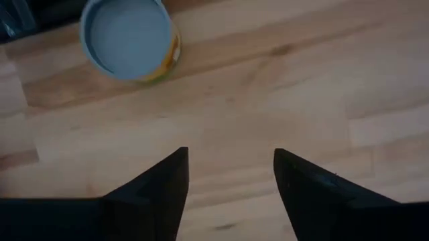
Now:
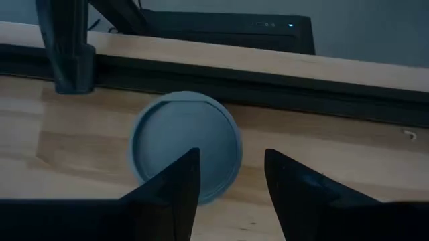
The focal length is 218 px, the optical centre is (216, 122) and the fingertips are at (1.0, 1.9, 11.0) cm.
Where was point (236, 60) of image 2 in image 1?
out of view
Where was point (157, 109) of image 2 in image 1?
[96, 13]
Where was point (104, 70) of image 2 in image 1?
[39, 6]
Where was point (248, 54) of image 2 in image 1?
out of view
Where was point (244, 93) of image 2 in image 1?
out of view
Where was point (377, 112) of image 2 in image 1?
out of view
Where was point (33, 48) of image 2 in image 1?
out of view
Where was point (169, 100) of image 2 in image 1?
[99, 1]
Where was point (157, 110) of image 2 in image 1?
[96, 15]
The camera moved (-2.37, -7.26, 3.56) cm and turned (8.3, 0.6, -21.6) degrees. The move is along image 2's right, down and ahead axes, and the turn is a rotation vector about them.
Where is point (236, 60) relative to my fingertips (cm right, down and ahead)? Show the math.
Same point in image 1: out of view, so can't triangulate
Depth ~ 13.5 cm
Right of the camera = (x - centre x) * depth / focal length = (236 - 216) * 13.5 / 218 = 1.2 cm
Down from the camera = (y - centre y) * depth / focal length = (60 - 122) * 13.5 / 218 = -3.8 cm
From the fingertips = (right, down, depth) - fingertips = (1.2, -3.8, 13.5) - (1.0, 1.9, 11.0) = (0.2, -5.7, 2.5) cm
Between the fingers? no
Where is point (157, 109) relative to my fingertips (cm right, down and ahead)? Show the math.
Same point in image 1: (96, 13)
Lens distortion: small
With the camera's turn undone = (96, 13) rotated by (-8.3, -0.6, 21.6) degrees = (141, 15)
Shift in y = 15 - 109 = -94 px
Pixels from centre = 15 - 122 = -107 px
Depth = (focal length * move down - pixels from centre * move ahead) / shift = (218 * (-7.26) - (-107) * 3.56) / (-94) = (-1582.68 - (-380.92)) / (-94) = -1201.76 / (-94) = 12.8 cm
Right of the camera = (x - centre x) * depth / focal length = (157 - 216) * 12.8 / 218 = -3.5 cm
Down from the camera = (y - centre y) * depth / focal length = (109 - 122) * 12.8 / 218 = -0.8 cm
From the fingertips = (right, down, depth) - fingertips = (-3.5, -0.8, 12.8) - (1.0, 1.9, 11.0) = (-4.5, -2.7, 1.8) cm
Between the fingers? no
